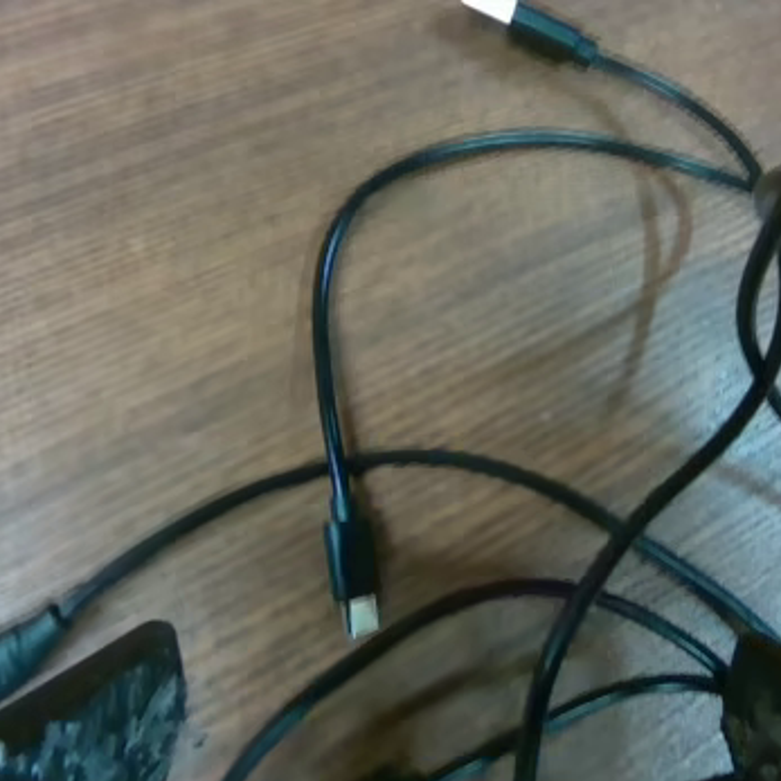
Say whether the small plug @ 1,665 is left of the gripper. yes
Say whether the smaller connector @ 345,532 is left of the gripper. yes
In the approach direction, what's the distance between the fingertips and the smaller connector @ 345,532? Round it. 5 centimeters
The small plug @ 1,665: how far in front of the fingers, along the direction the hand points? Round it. 2 centimeters
